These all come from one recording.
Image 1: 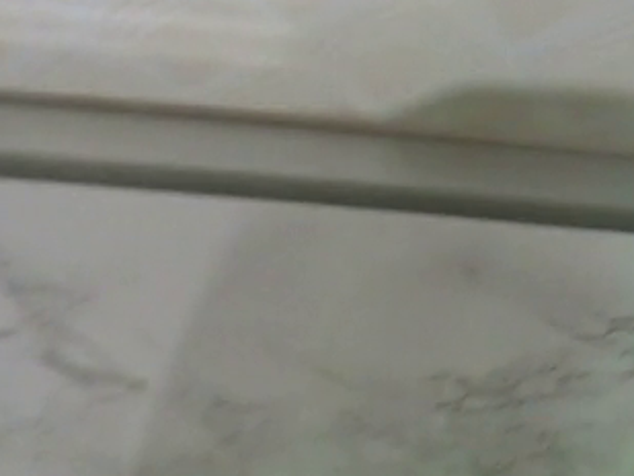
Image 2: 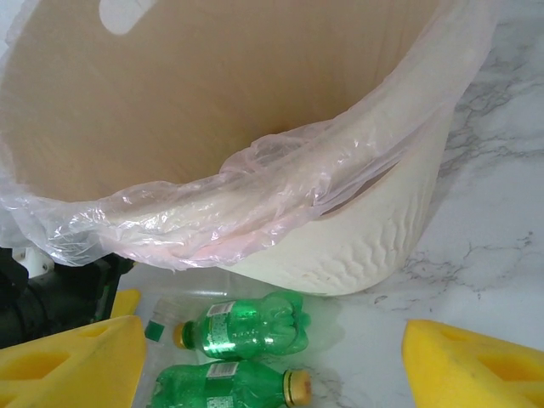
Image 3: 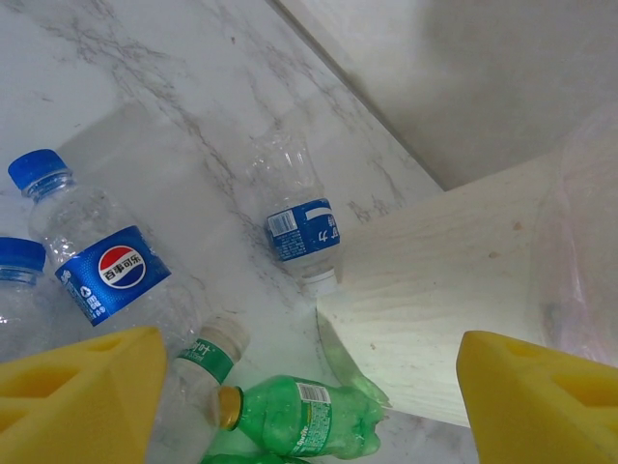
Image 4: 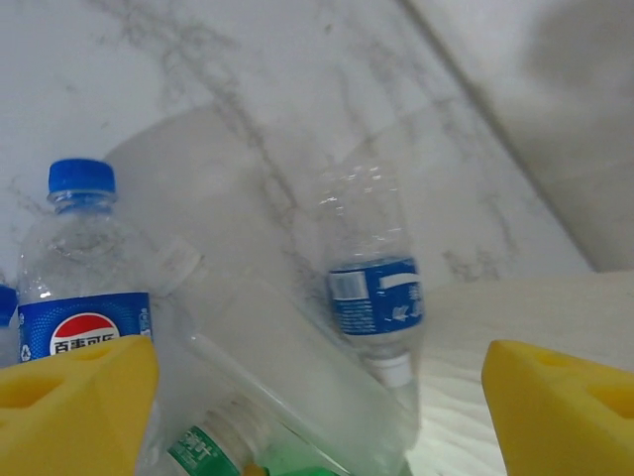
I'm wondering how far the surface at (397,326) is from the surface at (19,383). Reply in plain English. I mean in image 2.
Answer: roughly 33.6 centimeters
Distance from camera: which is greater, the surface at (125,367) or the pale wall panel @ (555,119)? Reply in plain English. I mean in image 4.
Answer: The pale wall panel @ (555,119) lies farther out.
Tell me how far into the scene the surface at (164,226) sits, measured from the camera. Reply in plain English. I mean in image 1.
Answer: Maybe 24.0 centimeters.
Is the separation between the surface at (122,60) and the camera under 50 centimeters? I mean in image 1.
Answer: Yes.
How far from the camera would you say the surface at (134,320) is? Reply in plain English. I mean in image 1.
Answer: 22.6 centimeters, roughly.
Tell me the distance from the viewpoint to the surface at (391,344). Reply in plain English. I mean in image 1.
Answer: That's 22.9 centimeters.
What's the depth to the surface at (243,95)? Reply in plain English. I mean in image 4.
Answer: Approximately 27.9 centimeters.
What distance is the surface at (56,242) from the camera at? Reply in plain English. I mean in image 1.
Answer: That's 23.5 centimeters.
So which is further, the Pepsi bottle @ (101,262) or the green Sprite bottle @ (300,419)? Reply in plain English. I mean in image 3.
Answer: That's the green Sprite bottle.
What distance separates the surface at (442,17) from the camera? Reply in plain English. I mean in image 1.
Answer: It's roughly 22.8 centimeters from the lens.
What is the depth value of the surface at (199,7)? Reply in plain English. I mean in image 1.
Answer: 23.0 centimeters, roughly.
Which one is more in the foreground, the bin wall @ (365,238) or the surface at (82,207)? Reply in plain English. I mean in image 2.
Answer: The surface at (82,207) is nearer the lens.
